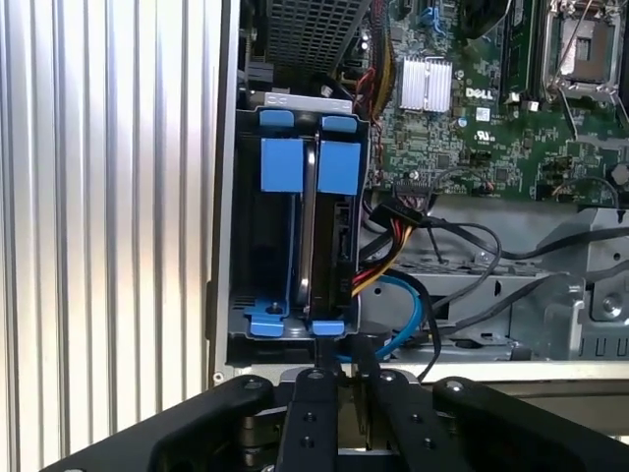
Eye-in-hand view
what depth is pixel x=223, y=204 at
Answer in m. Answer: Looks like 0.178 metres.
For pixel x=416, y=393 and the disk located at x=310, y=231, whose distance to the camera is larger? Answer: Probably the disk located at x=310, y=231.
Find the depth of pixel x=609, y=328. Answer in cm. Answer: 29.0 centimetres.
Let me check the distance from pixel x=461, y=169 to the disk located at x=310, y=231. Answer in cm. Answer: My estimate is 20.6 centimetres.
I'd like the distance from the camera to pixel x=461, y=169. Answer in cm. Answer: About 34.8 centimetres.
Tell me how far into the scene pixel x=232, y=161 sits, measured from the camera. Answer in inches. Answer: 6.9 inches from the camera.
